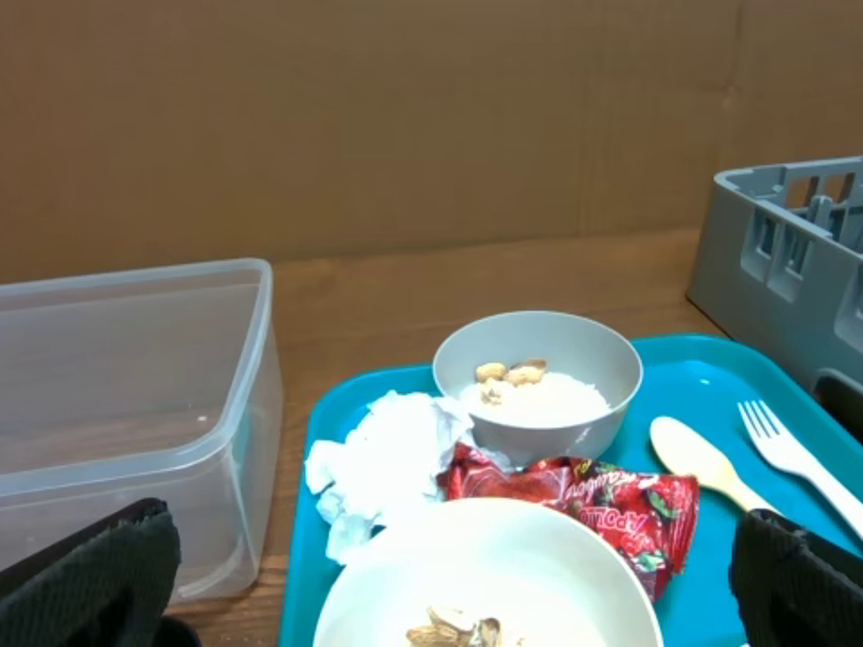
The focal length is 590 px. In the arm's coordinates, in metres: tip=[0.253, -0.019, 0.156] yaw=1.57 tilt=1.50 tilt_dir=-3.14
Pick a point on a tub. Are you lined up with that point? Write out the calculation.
Tub: pixel (60, 414)
Where the gripper would land if lowered straight down: below the image
Gap right in the image ≈ -0.264 m
Gap up in the image ≈ 0.233 m
Image right, in the arm's axes = (cos(yaw), sin(yaw)) = (cos(1.57), sin(1.57)) = (0.001, 1.000)
Image up, in the arm's axes = (-sin(yaw), cos(yaw)) = (-1.000, 0.001)
Move = gap right × image right + gap up × image up = -0.264 × (0.001, 1.000) + 0.233 × (-1.000, 0.001) = (-0.233, -0.264) m
Target = tip + move = (0.253, -0.019) + (-0.233, -0.264) = (0.020, -0.283) m
Length of the move = √((-0.233)² + (-0.264)²) = 0.352 m
Lined up (within 0.02 m)? 0.352 ≥ 0.02, so no
